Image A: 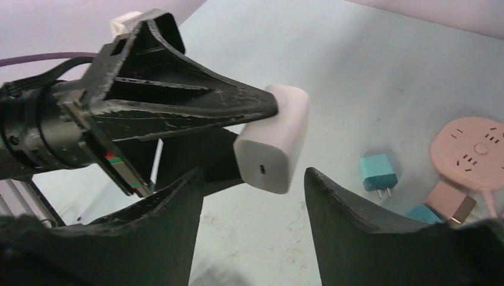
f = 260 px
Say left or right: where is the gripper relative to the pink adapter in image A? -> left
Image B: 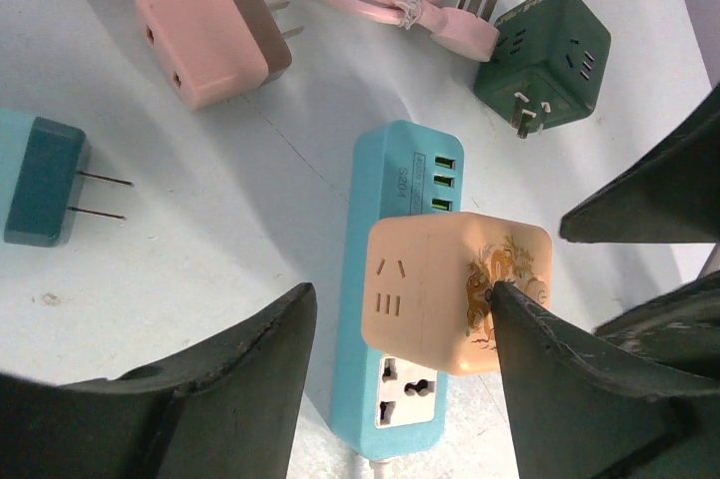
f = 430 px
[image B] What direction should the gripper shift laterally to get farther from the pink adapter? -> right
